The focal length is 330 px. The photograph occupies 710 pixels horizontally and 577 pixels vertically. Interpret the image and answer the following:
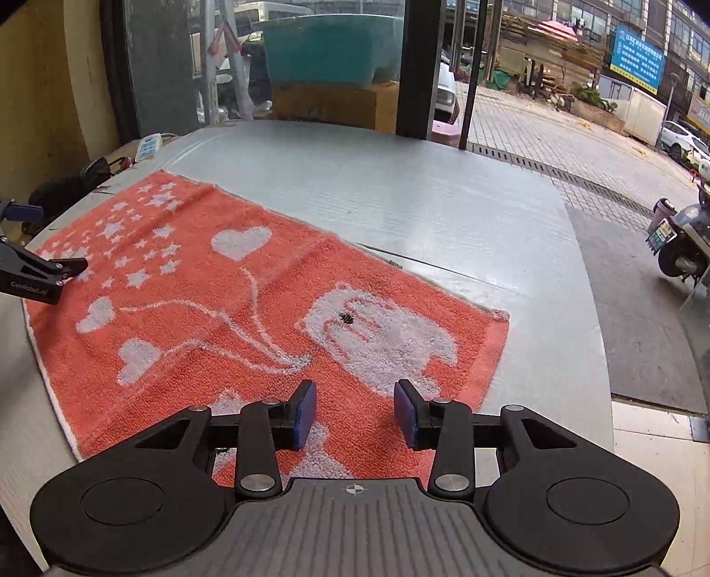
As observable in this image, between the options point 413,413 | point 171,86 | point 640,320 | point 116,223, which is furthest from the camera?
point 640,320

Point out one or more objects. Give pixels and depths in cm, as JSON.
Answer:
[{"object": "teal tub", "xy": [332, 48], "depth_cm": 48.9}, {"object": "table", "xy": [398, 199], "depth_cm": 32.7}, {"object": "cardboard box", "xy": [330, 107], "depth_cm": 61.0}, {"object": "orange towel", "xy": [249, 310], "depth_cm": 21.5}]

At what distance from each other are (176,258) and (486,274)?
0.257 metres

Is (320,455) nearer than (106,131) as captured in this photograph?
Yes

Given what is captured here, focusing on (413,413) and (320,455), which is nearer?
(413,413)

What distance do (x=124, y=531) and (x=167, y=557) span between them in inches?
0.42

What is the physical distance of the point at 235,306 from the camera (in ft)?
0.710

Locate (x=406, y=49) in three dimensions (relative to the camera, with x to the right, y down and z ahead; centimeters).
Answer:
(7.8, -39.6, 39.0)

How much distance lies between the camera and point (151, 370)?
0.582ft

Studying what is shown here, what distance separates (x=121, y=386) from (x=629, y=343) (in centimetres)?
179.6

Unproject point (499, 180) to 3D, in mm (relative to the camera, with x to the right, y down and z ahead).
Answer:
(191, -168, 388)

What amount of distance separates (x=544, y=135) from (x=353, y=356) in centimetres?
486.2

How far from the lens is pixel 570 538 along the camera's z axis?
1.44 inches

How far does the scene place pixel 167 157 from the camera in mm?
426

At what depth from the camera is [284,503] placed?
0.171ft

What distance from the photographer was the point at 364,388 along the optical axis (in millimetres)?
180

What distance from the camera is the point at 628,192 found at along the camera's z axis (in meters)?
2.576

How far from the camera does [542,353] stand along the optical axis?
0.656 feet
